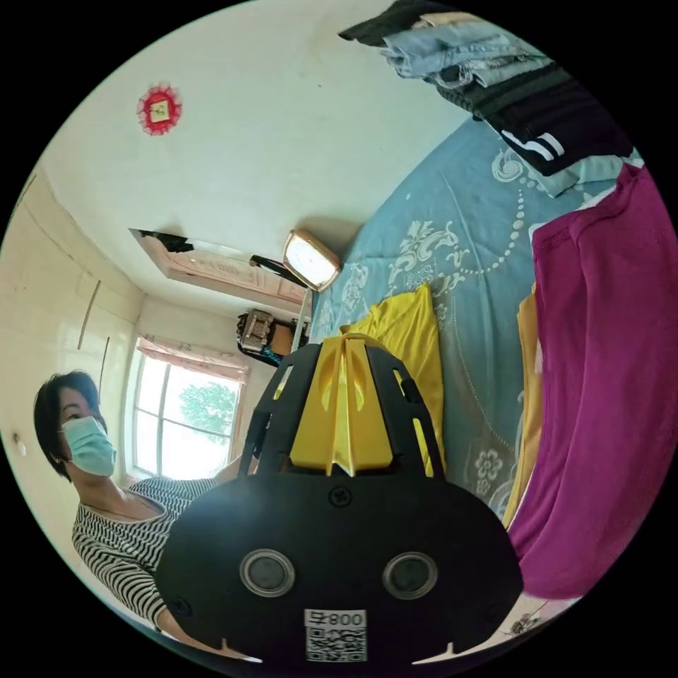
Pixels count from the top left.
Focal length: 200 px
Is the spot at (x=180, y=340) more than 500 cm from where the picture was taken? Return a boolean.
False
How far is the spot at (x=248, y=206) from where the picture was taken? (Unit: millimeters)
842 mm
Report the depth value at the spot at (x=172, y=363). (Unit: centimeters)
257.4 cm
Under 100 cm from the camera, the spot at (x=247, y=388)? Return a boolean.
False
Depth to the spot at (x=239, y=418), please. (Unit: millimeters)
3041 mm
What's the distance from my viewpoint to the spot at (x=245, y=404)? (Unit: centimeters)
309.5 cm
